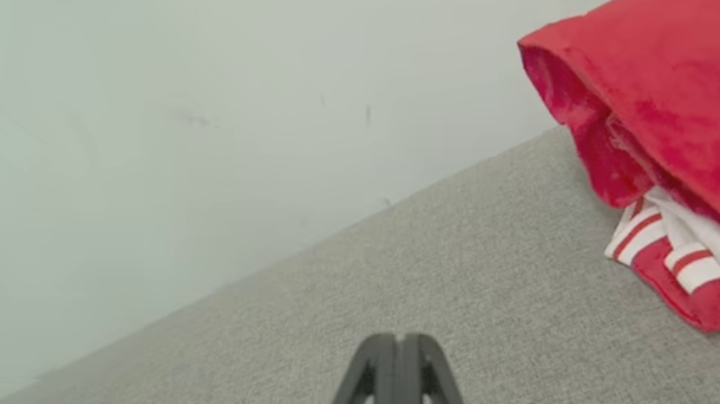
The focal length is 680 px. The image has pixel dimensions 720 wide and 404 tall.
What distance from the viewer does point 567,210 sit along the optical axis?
314mm

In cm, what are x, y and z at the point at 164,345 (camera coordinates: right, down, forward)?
(-12.4, 9.2, 43.9)

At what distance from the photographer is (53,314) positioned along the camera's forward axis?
2.650ft

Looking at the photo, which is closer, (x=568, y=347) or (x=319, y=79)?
(x=568, y=347)

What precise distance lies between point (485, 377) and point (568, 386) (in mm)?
33

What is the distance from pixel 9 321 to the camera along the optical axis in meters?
0.816

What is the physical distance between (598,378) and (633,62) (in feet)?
0.369

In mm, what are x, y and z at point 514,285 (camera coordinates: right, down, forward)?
(65, 36, 284)

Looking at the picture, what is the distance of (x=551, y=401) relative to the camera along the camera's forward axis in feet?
0.718

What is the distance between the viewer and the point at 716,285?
208mm

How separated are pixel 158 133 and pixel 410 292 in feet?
1.501

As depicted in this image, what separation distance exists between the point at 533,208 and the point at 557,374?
12.0 cm

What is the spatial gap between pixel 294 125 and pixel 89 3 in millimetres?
213

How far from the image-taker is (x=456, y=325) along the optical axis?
0.919 ft

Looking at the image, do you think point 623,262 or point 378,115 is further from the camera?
point 378,115

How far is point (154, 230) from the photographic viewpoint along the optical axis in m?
0.754

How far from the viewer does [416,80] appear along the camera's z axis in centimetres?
67.2

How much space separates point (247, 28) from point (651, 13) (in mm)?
462

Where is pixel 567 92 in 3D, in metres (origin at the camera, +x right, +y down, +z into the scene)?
(0.086, -0.045, 0.282)

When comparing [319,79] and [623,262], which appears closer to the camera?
[623,262]

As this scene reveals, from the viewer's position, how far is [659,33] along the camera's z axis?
0.246m
